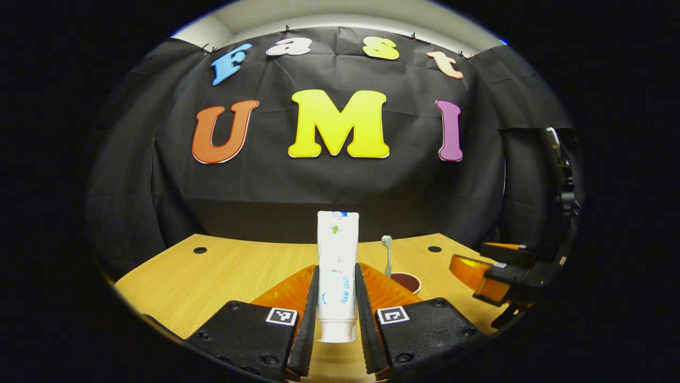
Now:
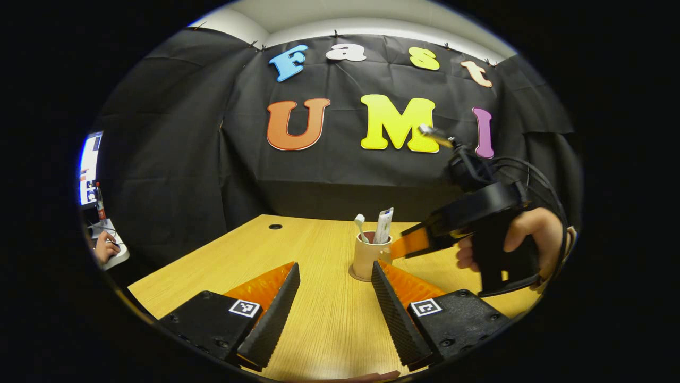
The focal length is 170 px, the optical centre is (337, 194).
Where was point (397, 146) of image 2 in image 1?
[334, 151]
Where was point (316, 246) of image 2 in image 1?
[226, 280]
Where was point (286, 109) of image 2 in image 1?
[213, 115]
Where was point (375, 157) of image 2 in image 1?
[305, 168]
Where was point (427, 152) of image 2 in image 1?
[373, 158]
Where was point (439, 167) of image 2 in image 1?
[389, 176]
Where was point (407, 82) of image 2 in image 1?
[354, 73]
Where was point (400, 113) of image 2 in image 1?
[339, 109]
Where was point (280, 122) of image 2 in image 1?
[205, 131]
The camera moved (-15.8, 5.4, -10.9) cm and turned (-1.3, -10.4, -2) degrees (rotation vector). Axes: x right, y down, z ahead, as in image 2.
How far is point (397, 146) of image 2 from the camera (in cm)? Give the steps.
In image 1: (334, 151)
Lens distortion: too large to triangulate
Depth ≈ 65.4 cm
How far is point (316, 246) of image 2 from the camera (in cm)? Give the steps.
In image 1: (226, 280)
Lens distortion: too large to triangulate
Depth ≈ 45.1 cm
